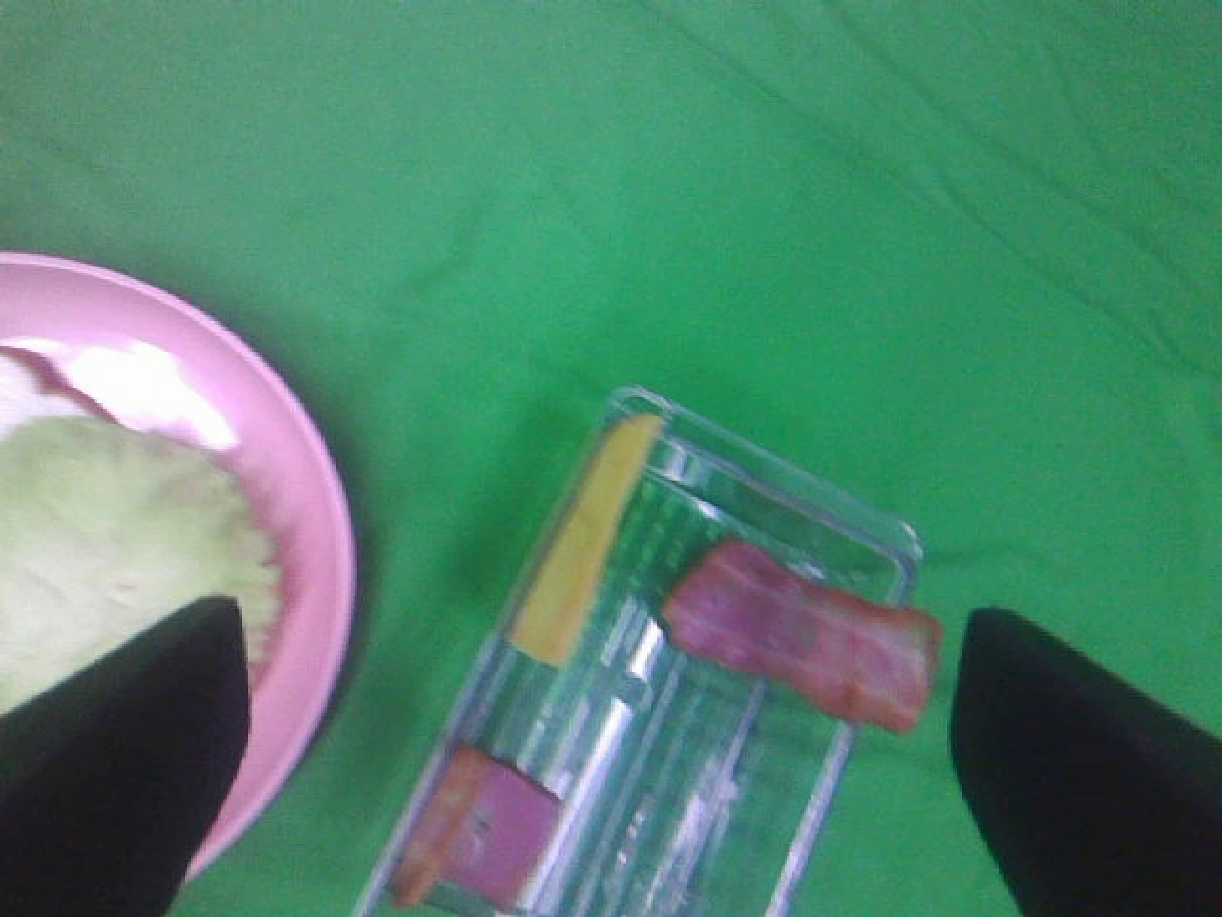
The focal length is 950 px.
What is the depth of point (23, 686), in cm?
28.0
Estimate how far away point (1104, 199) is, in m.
0.47
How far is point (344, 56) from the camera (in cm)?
35.7
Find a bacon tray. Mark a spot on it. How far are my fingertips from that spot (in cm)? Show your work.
Where the fingertips would meet: pixel (612, 671), depth ≈ 12.0 cm
Bacon tray: pixel (764, 497), depth ≈ 36.7 cm
Ahead = object depth − fingertip depth = 36.7 − 12.0 = 24.7 cm
Right of the fingertips ≈ 5.9 cm
Down from the fingertips ≈ -0.3 cm
Distance = √(ahead² + right² + down²) = √(24.7² + 5.9² + (-0.3)²) = 25.4 cm
